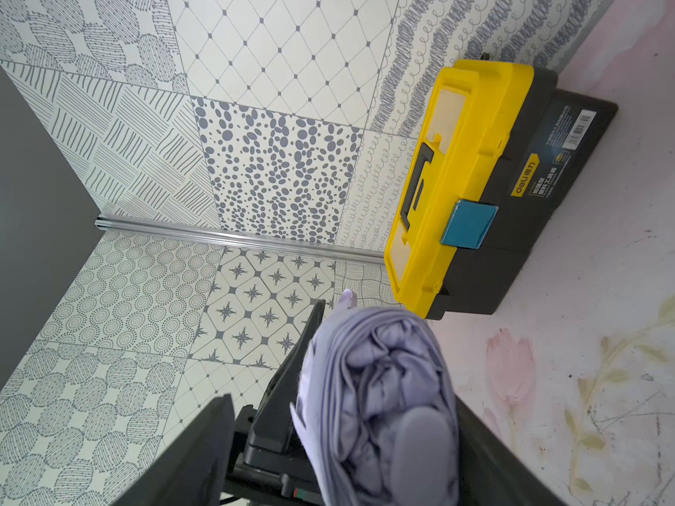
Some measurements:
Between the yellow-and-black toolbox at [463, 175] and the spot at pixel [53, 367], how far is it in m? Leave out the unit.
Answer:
0.879
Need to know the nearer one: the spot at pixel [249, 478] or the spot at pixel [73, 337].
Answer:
spot at pixel [249, 478]
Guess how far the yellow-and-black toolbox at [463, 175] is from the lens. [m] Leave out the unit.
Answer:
0.366
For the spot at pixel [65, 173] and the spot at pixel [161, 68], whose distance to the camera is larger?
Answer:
spot at pixel [65, 173]
